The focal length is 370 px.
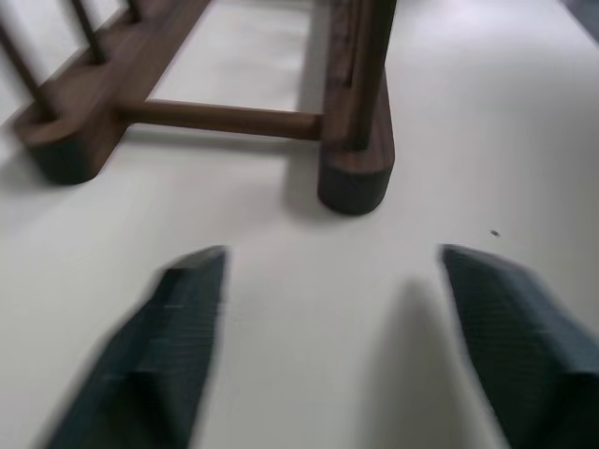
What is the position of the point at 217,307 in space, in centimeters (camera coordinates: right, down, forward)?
(-2.1, 2.1, 9.3)

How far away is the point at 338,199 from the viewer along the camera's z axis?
12.7 cm

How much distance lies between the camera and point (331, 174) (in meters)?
0.122

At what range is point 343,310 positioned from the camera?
10.8 cm

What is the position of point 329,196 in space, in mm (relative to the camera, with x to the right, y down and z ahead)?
(10, -10, 129)

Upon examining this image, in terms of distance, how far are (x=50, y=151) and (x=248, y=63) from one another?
0.378 feet

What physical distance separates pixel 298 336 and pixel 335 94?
93 mm

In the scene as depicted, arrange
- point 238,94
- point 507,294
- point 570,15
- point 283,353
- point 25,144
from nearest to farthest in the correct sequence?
point 507,294, point 283,353, point 25,144, point 238,94, point 570,15

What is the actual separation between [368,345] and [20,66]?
0.134 metres

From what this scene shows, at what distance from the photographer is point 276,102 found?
0.176m

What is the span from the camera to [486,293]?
0.079 meters

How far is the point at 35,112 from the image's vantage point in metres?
0.126

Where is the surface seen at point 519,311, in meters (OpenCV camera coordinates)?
(0.041, 0.016, 0.068)

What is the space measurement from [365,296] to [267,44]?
0.168 metres

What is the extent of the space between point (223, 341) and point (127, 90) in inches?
4.53

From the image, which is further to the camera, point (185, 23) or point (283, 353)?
point (185, 23)

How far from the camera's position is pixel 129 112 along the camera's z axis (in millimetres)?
146

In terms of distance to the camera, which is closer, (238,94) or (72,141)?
(72,141)

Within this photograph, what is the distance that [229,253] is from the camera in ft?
0.389

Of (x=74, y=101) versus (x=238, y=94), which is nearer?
(x=74, y=101)

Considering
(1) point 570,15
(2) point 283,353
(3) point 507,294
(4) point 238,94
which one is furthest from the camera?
(1) point 570,15

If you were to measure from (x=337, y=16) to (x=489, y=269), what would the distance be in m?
0.164

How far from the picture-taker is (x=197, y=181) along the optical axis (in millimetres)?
140
